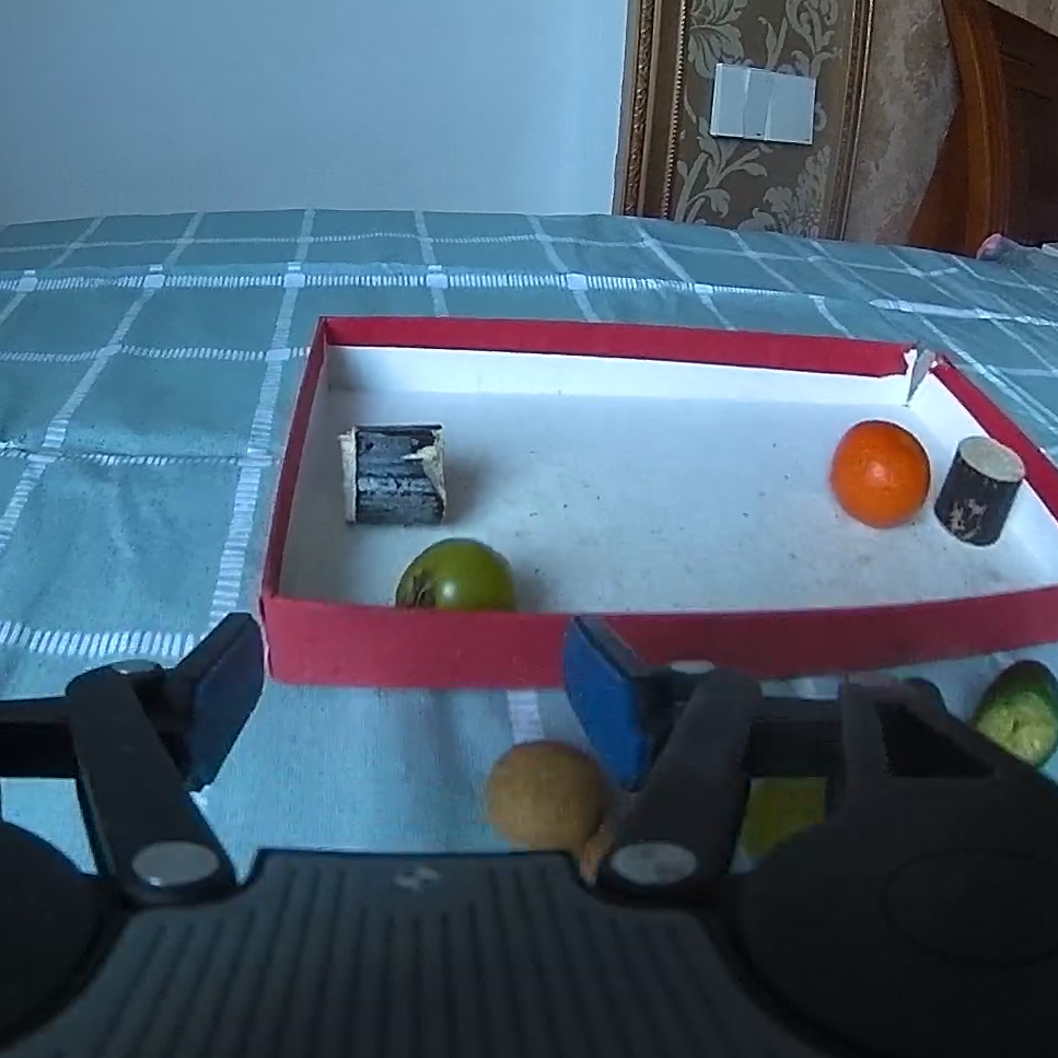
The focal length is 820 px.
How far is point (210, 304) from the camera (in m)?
0.474
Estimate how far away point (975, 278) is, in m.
0.639
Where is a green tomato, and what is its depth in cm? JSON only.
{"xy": [461, 576], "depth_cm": 21.8}
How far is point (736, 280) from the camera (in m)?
0.555
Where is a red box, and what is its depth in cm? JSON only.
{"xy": [618, 417], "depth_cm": 35.8}
